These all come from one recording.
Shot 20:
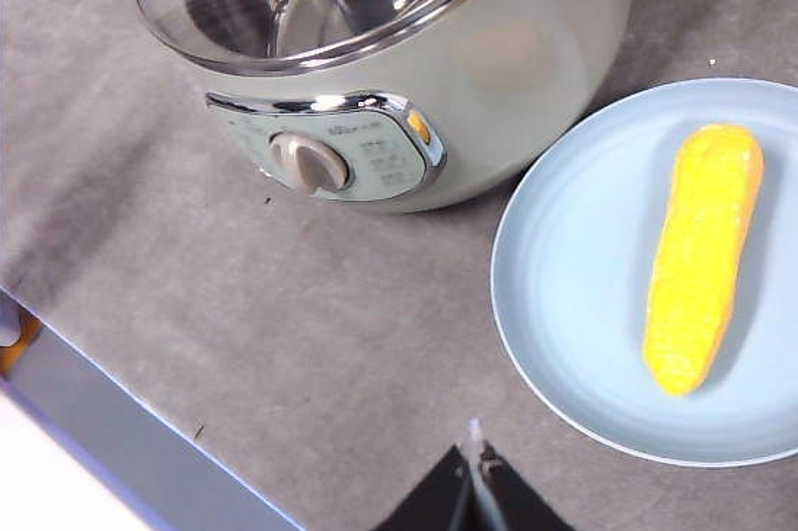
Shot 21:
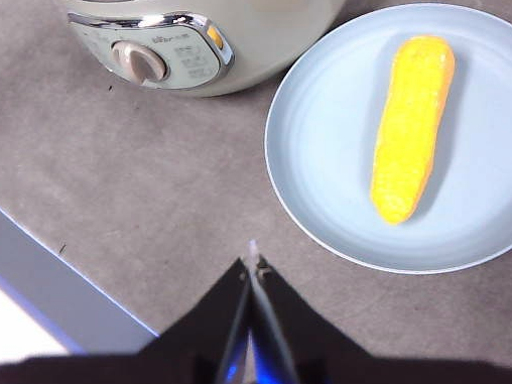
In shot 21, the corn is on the right.
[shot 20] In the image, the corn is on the right.
